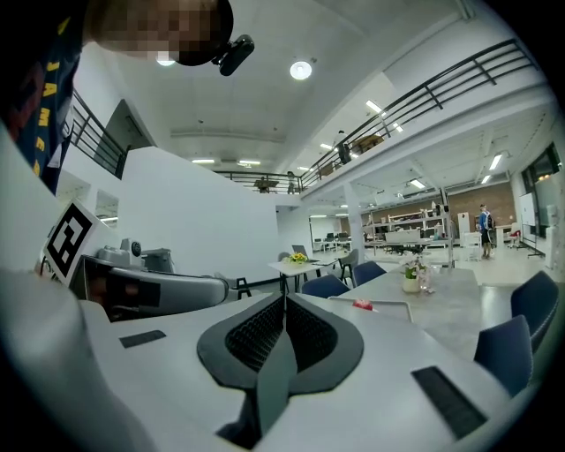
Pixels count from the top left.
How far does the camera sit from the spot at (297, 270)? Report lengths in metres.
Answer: About 1.390 metres.
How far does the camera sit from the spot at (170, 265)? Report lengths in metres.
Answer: About 1.885 metres.
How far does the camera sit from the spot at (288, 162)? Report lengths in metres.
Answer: About 6.120 metres.
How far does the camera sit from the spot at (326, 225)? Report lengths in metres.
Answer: About 7.078 metres.
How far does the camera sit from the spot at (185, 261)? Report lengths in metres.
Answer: About 2.238 metres.
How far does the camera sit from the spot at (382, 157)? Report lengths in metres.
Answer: About 2.205 metres.
